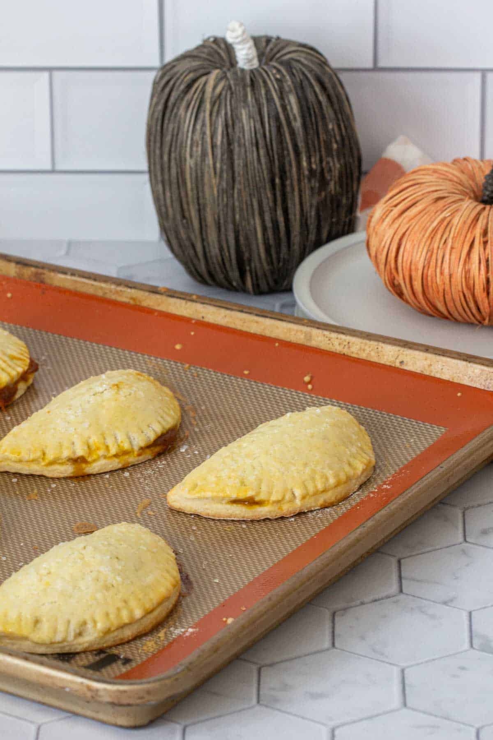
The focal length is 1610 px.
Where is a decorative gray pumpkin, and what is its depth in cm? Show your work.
Pixel: (251, 160)
Endpoints: (240, 24), (253, 291)
Span in the image = √((253 - 240)² + (291 - 24)²) = 267 px
True span ≈ 23.0 cm
Distance = focal length × true span / span in the image = 1610 × 23.0 / 267 = 138.7 cm
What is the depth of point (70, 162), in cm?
158.8
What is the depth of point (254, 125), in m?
1.358
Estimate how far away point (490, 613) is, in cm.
101.0
